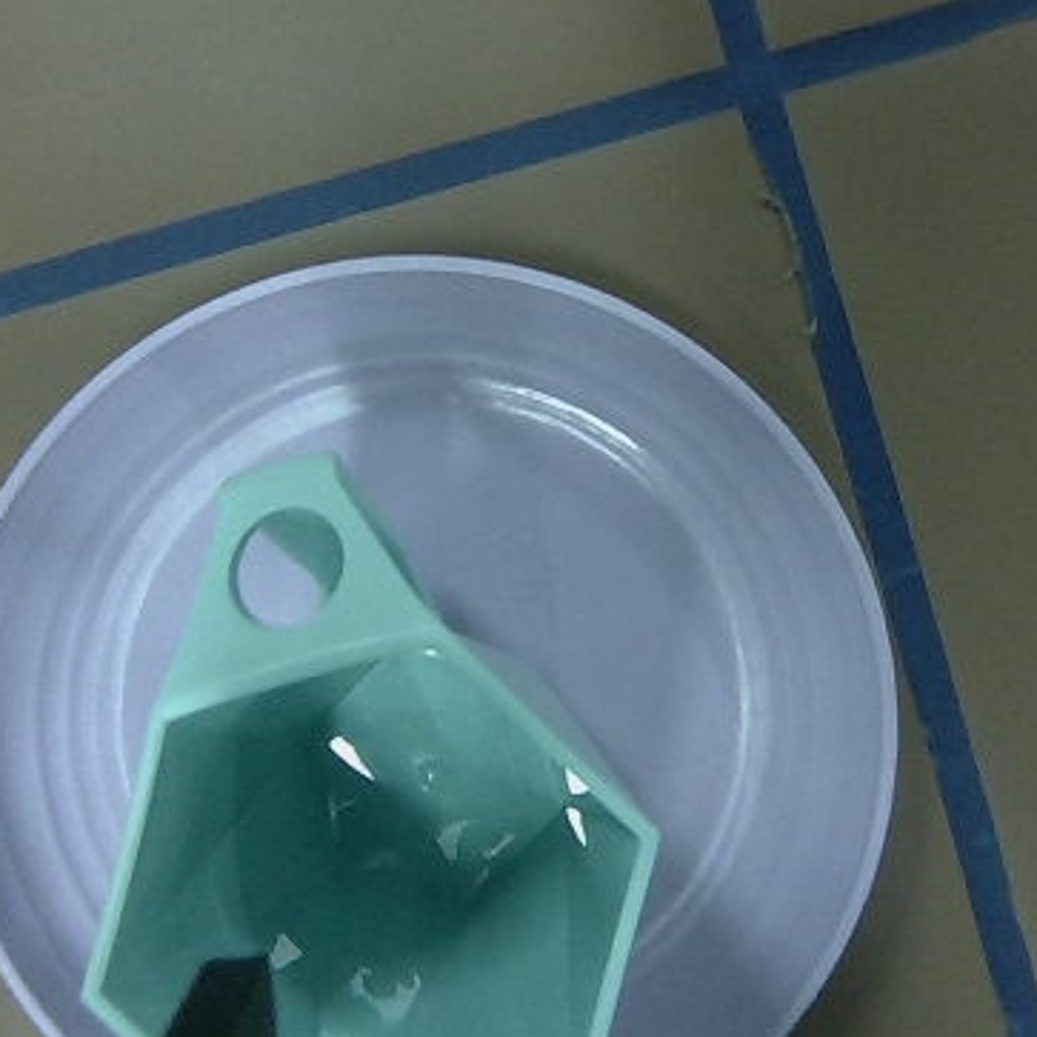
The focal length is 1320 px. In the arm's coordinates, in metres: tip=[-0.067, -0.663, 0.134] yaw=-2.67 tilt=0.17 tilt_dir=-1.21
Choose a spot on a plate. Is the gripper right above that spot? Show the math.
Plate: pixel (601, 507)
Where the gripper would land: (648, 904)
Gap right in the image ≈ -0.002 m
Gap up in the image ≈ 0.064 m
Image right, in the arm's axes = (cos(yaw), sin(yaw)) = (cos(-2.67), sin(-2.67)) = (-0.891, -0.454)
Image up, in the arm's axes = (-sin(yaw), cos(yaw)) = (0.454, -0.891)
Move = gap right · image right + gap up · image up = -0.002 · (-0.891, -0.454) + 0.064 · (0.454, -0.891) = (0.031, -0.056) m
Goal = tip + move = (-0.067, -0.663) + (0.031, -0.056) = (-0.036, -0.719) m
Distance to move = √(0.031² + (-0.056)²) = 0.064 m
Lined up (within 0.02 m)? 0.064 ≥ 0.02, so no
